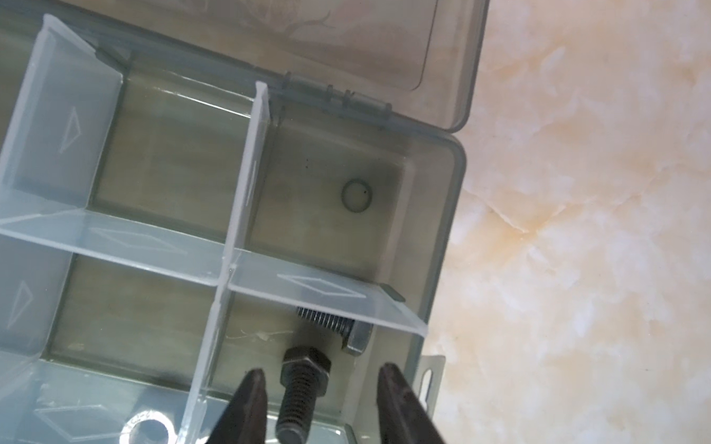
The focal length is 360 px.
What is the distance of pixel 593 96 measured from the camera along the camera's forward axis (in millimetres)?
206

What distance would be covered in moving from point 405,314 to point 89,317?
5.53 inches

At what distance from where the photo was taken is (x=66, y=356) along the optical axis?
0.506 feet

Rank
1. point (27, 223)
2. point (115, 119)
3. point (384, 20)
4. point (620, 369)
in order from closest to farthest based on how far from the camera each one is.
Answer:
point (27, 223) → point (115, 119) → point (384, 20) → point (620, 369)

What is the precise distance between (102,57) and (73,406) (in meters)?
0.126

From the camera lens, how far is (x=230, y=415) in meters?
0.078

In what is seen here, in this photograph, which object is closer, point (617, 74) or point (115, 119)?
point (115, 119)

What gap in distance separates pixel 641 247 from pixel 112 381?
0.281 m

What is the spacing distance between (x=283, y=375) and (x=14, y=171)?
12.9 centimetres

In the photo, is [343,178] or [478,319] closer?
[343,178]

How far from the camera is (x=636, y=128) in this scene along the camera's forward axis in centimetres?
21.3

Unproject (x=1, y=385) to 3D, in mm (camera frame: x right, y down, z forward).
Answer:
(-133, 57, 128)

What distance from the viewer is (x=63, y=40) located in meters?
0.106

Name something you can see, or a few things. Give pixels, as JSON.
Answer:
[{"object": "silver bolt", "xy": [339, 326]}, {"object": "grey organizer case", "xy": [442, 219]}]

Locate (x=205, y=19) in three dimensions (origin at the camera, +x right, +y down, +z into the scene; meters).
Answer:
(-0.072, -0.090, 0.157)

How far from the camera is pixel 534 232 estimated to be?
20.2 centimetres

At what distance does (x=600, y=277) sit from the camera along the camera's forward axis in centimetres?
21.3

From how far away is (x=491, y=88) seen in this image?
19.2 cm
